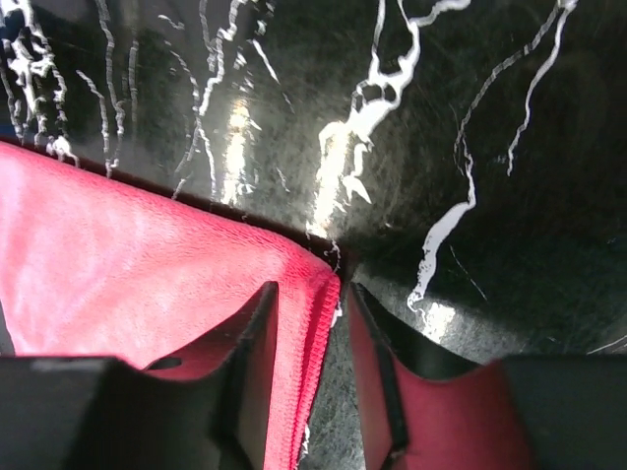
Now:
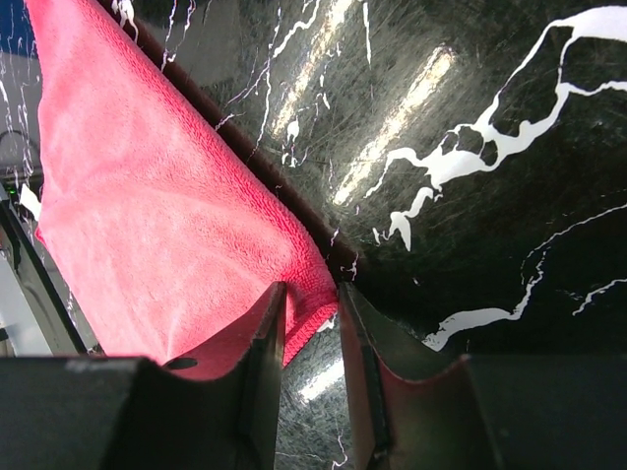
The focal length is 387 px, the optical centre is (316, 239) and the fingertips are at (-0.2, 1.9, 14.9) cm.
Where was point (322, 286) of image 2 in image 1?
[318, 267]
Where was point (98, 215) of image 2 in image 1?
[84, 349]
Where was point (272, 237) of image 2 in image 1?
[256, 257]
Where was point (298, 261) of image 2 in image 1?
[288, 259]
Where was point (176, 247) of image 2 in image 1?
[173, 329]
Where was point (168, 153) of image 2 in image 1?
[138, 239]
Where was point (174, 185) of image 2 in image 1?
[153, 261]
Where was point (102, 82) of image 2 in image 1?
[56, 216]
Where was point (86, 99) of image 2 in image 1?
[42, 241]
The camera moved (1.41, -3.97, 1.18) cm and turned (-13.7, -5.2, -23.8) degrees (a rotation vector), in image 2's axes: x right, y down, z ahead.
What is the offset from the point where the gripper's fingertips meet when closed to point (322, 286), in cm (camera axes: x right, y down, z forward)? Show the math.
In image 1: (318, 267)
Lens distortion: small
With the camera's turn undone = (318, 267) rotated by (13.7, 5.2, 23.8) degrees = (360, 182)
Shift in y = 182 − 286 = -104 px
Pixels from centre = 182 − 239 = -57 px
Depth = (focal length × move down − pixels from centre × move ahead) ÷ shift = (387 × (-3.97) − (-57) × 1.18) ÷ (-104) = (-1536.39 − (-67.26)) ÷ (-104) = -1469.13 ÷ (-104) = 14.1 cm
Right of the camera = (x − centre x) × depth ÷ focal length = (322 − 316) × 14.1 ÷ 387 = 0.2 cm
Down from the camera = (y − centre y) × depth ÷ focal length = (286 − 239) × 14.1 ÷ 387 = 1.7 cm
From the fingertips = (right, down, depth) − fingertips = (0.2, 1.7, 14.1) − (-0.2, 1.9, 14.9) = (0.4, -0.2, -0.8) cm
Is that point where the fingertips would close? yes
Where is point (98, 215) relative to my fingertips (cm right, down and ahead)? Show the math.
In image 1: (84, 349)
Lens distortion: small
With the camera's turn undone = (84, 349) rotated by (13.7, 5.2, 23.8) degrees = (126, 164)
Shift in y = 164 − 215 = -51 px
Pixels from centre = 164 − 239 = -75 px
Depth = (focal length × move down − pixels from centre × move ahead) ÷ shift = (387 × (-3.97) − (-75) × 1.18) ÷ (-51) = (-1536.39 − (-88.5)) ÷ (-51) = -1447.89 ÷ (-51) = 28.4 cm
Right of the camera ≈ -16.2 cm
Down from the camera ≈ -1.8 cm
From the fingertips = (right, down, depth) − fingertips = (-16.2, -1.8, 28.4) − (-0.2, 1.9, 14.9) = (-16.0, -3.7, 13.5) cm
Is that point where the fingertips would close? no
